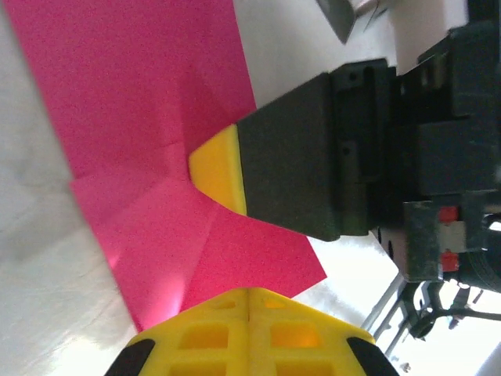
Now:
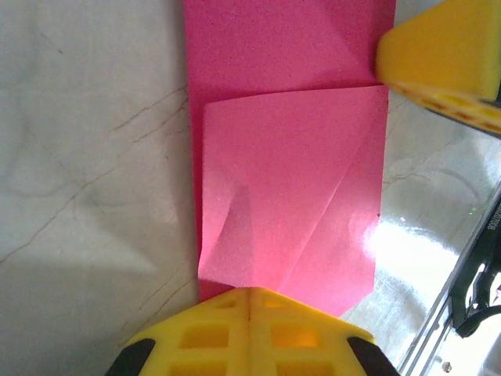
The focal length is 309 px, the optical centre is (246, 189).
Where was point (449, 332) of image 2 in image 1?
[407, 333]
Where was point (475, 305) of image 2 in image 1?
[430, 309]
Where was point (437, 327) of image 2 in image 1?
[388, 327]
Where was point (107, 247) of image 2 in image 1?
[73, 216]
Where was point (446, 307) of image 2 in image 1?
[398, 309]
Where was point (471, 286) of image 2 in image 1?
[419, 290]
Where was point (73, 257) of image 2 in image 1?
[54, 220]
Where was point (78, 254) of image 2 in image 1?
[57, 219]
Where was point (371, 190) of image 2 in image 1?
hidden
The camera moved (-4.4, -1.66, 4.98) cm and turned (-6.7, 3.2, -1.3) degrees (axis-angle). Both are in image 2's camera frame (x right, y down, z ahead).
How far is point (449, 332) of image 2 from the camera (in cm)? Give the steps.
In image 1: (407, 333)
Lens distortion: small
With the camera's turn undone = (407, 333) rotated by (6.7, -3.2, 1.3) degrees = (376, 291)
Parallax in x = 376 - 449 = -73 px
Pixels from centre = 376 - 246 = 130 px
Depth = (focal length * move right - pixels from centre * move ahead) / parallax = (309 * (-4.4) - 130 * 4.98) / (-73) = (-1359.6 - 647.4) / (-73) = -2007 / (-73) = 27.5 cm
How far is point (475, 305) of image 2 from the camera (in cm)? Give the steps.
In image 1: (430, 309)
Lens distortion: small
With the camera's turn undone = (430, 309) rotated by (6.7, -3.2, 1.3) degrees = (399, 270)
Parallax in x = 399 - 475 = -76 px
Pixels from centre = 399 - 246 = 153 px
Depth = (focal length * move right - pixels from centre * move ahead) / parallax = (309 * (-4.4) - 153 * 4.98) / (-76) = (-1359.6 - 761.94) / (-76) = -2121.54 / (-76) = 27.9 cm
